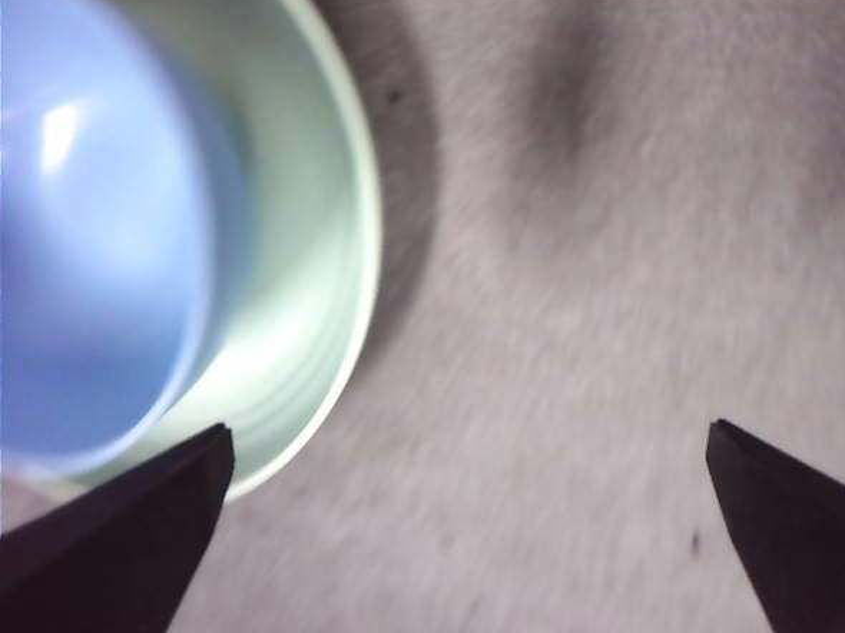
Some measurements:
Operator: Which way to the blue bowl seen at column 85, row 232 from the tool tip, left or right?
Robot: The answer is left.
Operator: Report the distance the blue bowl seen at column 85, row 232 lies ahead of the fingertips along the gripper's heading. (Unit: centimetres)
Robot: About 12.3 cm along the axis.
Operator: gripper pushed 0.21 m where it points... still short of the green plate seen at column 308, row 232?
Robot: no
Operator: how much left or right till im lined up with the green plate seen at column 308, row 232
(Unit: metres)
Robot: Something like 0.055 m left.
